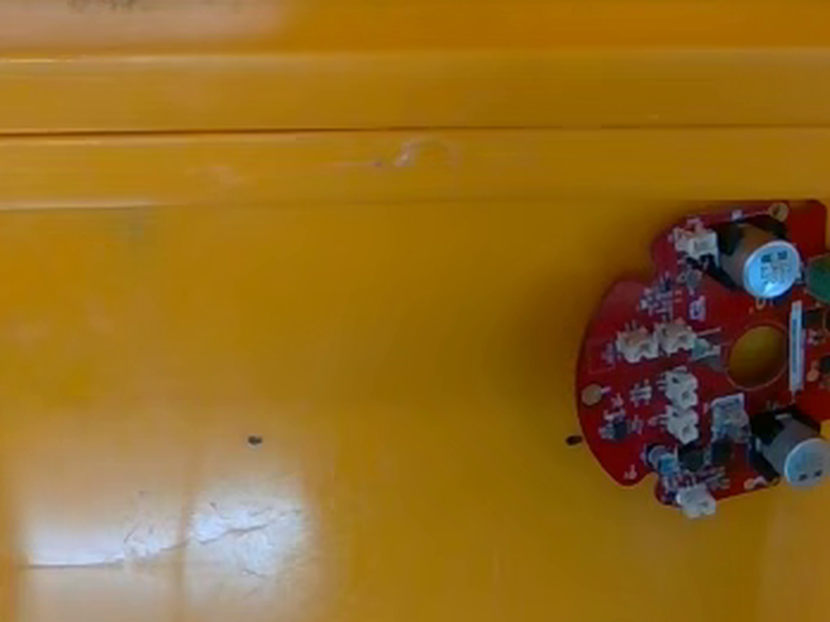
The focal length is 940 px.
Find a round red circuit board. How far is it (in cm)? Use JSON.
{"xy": [683, 341], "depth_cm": 25.5}
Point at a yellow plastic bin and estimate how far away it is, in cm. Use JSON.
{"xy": [234, 60], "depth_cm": 17.6}
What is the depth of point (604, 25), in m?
0.20
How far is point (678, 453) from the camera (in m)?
0.27
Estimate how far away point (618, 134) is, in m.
0.18
